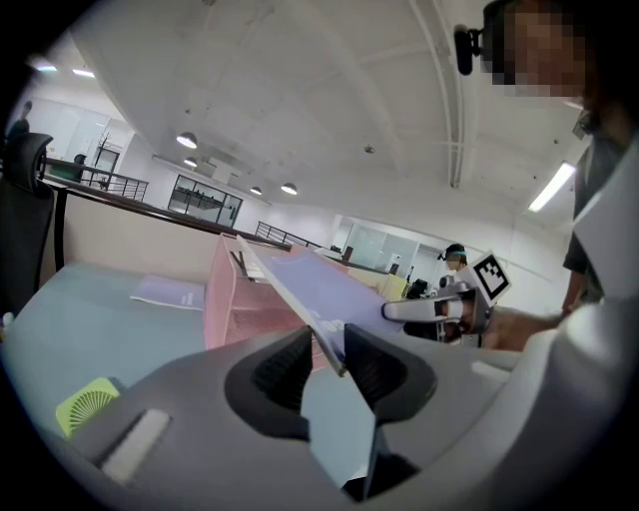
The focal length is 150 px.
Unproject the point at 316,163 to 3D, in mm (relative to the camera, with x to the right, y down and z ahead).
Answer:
(-170, -2778, 4242)

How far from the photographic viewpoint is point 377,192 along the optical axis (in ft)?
12.21

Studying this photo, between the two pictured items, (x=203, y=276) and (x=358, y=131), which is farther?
(x=358, y=131)

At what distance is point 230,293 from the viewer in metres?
0.18

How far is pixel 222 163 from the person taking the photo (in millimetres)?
4586

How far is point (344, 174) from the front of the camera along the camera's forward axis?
4.33 metres

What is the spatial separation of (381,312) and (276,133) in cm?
462.0

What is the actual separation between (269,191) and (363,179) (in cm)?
411.3

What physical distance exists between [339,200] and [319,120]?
2.28 m

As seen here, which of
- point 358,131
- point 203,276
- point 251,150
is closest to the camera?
point 203,276

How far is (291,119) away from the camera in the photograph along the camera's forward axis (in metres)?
2.70

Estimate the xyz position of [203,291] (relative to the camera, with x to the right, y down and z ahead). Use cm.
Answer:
(-48.8, 16.3, 51.6)

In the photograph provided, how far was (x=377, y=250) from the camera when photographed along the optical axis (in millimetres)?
5236

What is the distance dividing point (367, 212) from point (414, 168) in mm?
1624

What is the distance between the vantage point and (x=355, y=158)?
352.2cm

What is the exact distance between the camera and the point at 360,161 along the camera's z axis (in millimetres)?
3584

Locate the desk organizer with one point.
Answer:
(240, 309)

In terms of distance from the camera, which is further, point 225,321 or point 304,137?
point 304,137
